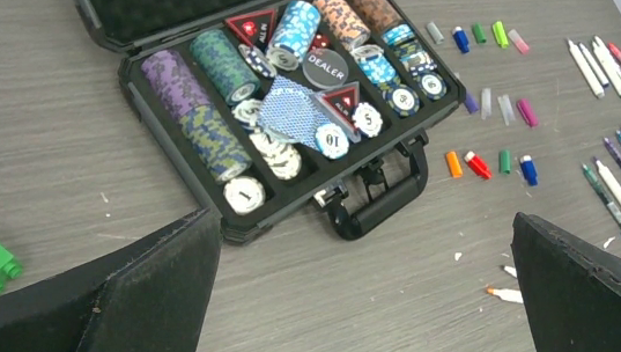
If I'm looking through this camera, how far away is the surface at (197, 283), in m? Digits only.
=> 0.134
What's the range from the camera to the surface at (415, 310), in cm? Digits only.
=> 52.0
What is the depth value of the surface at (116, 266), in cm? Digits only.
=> 9.9
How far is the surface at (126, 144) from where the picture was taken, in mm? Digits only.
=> 515
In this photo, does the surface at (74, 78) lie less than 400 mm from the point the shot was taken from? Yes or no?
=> no
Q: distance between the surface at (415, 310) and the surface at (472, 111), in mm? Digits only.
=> 276
